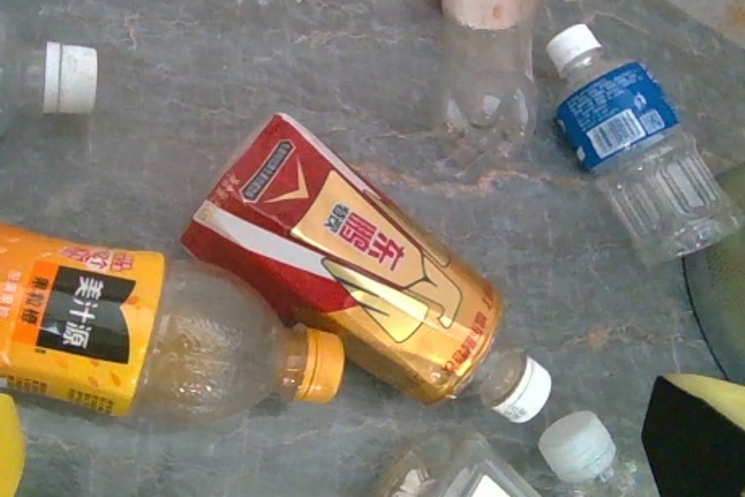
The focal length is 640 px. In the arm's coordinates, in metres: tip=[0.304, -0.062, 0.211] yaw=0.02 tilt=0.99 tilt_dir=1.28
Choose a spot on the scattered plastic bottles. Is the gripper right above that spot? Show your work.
Scattered plastic bottles: at (347, 271)
Spot straight below the gripper: (131, 465)
Error right in the image ≈ 0.067 m
Error up in the image ≈ 0.072 m
Image right, in the arm's axes = (cos(yaw), sin(yaw)) = (cos(0.02), sin(0.02)) = (1.000, 0.020)
Image up, in the arm's axes = (-sin(yaw), cos(yaw)) = (-0.020, 1.000)
Move = error right × image right + error up × image up = 0.067 × (1.000, 0.020) + 0.072 × (-0.020, 1.000) = (0.066, 0.073) m
Goal = tip + move = (0.304, -0.062) + (0.066, 0.073) = (0.370, 0.011) m
Distance to move = √(0.066² + 0.073²) = 0.098 m
Lined up (within 0.02 m)? 0.098 ≥ 0.02, so no
